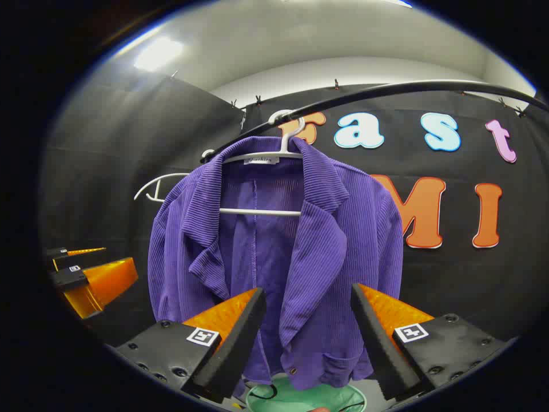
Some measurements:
**Question:** Which is farther from the spot the photo was taken from, point <451, 214> or point <188, 165>? Reply in plain English.
**Answer:** In terms of distance to the camera, between point <451, 214> and point <188, 165> the larger belongs to point <188, 165>.

**Question:** Which is farther from the spot the photo was taken from, point <341, 173> or point <180, 285>? Reply in plain English.
**Answer:** In terms of distance to the camera, between point <341, 173> and point <180, 285> the larger belongs to point <341, 173>.

**Question:** Which is farther from the spot the photo was taken from, point <343, 254> or point <182, 118>? Reply in plain English.
**Answer:** In terms of distance to the camera, between point <343, 254> and point <182, 118> the larger belongs to point <182, 118>.

